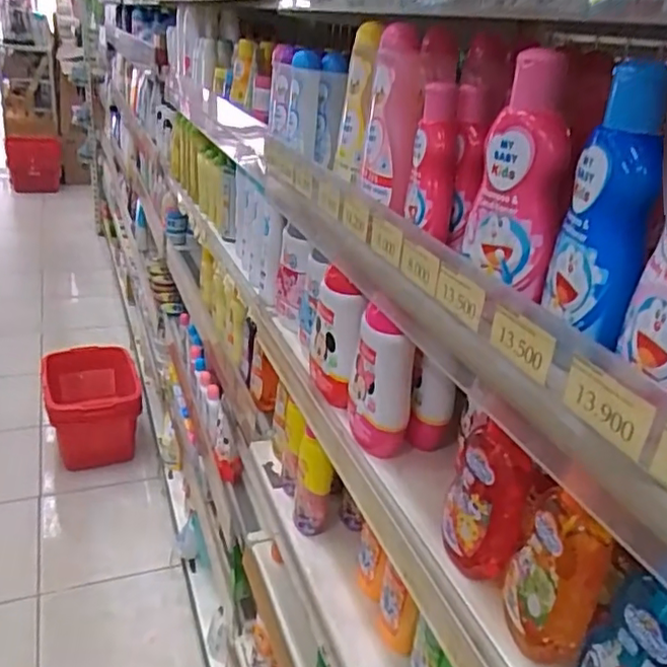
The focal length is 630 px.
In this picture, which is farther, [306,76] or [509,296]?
[306,76]

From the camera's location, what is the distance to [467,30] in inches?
20.28

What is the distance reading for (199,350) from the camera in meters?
1.352

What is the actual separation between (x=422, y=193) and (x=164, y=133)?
1.248 m

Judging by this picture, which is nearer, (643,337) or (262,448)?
(643,337)

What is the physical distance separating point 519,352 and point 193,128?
1.099 m

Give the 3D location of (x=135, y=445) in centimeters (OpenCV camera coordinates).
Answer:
(-65.4, 36.9, 207.8)

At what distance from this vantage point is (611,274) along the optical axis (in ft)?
1.057

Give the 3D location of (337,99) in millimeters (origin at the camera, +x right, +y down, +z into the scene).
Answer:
(4, -265, 714)

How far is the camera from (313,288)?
741 mm

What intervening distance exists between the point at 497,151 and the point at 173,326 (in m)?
1.562

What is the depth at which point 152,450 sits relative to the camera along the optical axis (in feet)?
6.757

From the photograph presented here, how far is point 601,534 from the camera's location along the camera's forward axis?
1.279 ft

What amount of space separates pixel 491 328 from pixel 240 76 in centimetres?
83.7

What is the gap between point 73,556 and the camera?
5.811 ft

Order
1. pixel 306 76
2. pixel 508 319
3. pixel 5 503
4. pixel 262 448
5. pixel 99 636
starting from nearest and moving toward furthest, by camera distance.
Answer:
pixel 508 319
pixel 306 76
pixel 262 448
pixel 99 636
pixel 5 503

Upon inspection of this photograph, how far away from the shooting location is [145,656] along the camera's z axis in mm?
1513

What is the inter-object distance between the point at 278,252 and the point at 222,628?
898 mm

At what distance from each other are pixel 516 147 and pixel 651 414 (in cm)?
17.3

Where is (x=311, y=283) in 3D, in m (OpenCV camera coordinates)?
(-0.026, -0.060, 0.753)

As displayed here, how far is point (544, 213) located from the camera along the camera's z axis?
0.373 m

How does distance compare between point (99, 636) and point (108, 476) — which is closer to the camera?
point (99, 636)

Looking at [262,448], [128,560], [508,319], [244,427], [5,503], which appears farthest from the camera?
[5,503]
